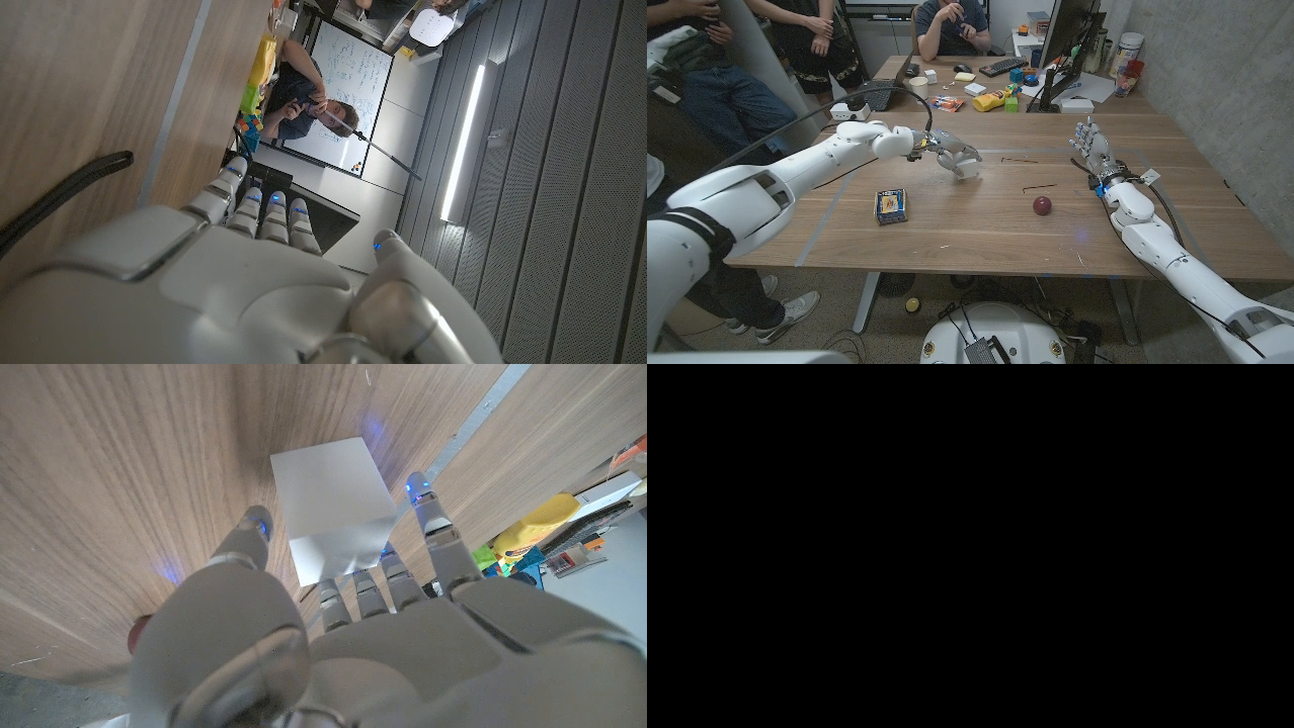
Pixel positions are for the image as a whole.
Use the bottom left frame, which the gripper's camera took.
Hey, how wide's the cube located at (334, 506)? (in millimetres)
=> Around 65 millimetres, I'd say.
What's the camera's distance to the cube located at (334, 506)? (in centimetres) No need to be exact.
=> Roughly 13 centimetres.
